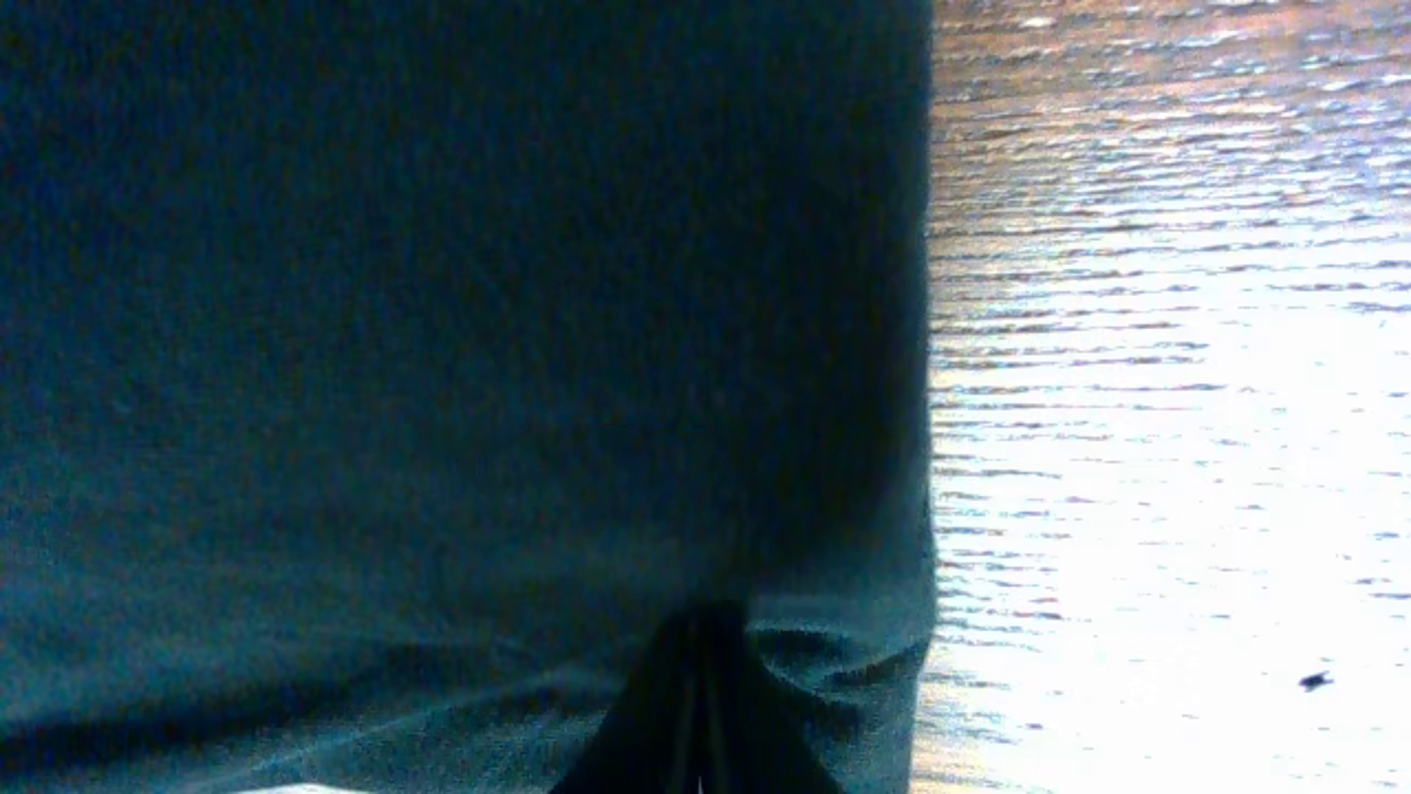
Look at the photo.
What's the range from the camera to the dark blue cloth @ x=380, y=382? 8.5 cm
